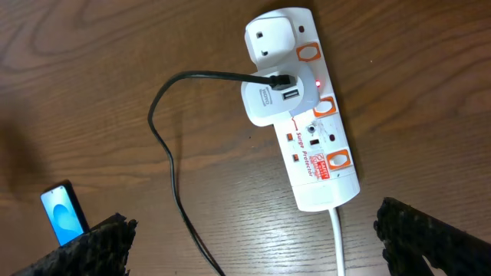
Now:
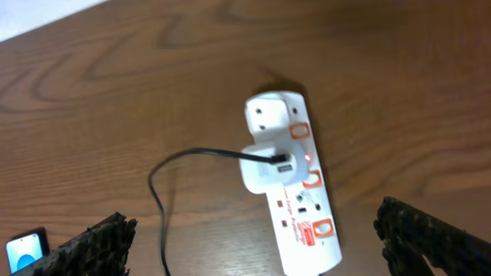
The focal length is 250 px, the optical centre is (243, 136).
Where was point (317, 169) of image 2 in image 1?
[331, 95]
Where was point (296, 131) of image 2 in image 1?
[304, 53]
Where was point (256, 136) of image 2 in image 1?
[258, 64]
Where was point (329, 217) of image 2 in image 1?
[345, 147]
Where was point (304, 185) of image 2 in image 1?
[316, 114]
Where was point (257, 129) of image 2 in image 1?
[259, 55]
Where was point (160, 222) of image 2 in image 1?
[171, 168]
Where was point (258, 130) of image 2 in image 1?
[261, 57]
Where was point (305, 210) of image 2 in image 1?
[318, 142]
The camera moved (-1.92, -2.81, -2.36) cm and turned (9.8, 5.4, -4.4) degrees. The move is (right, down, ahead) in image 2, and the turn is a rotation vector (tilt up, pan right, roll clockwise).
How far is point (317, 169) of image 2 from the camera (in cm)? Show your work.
In image 1: (331, 95)
Lens distortion: small
With the camera's turn undone = (331, 95) rotated by (-9.8, -5.4, 4.4) degrees = (306, 144)
Shift in y = 144 − 169 = -25 px
Pixels from centre = 144 − 136 = 8 px
Depth = (focal length × move down − pixels from centre × move ahead) / shift = (250 × (-2.81) − 8 × (-2.36)) / (-25) = (-702.5 − (-18.88)) / (-25) = -683.62 / (-25) = 27.3 cm
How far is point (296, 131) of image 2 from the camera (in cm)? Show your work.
In image 1: (304, 53)
Lens distortion: small
With the camera's turn undone = (304, 53) rotated by (-9.8, -5.4, 4.4) degrees = (282, 103)
Shift in y = 103 − 131 = -28 px
Pixels from centre = 103 − 136 = -33 px
Depth = (focal length × move down − pixels from centre × move ahead) / shift = (250 × (-2.81) − (-33) × (-2.36)) / (-28) = (-702.5 − 77.88) / (-28) = -780.38 / (-28) = 27.9 cm
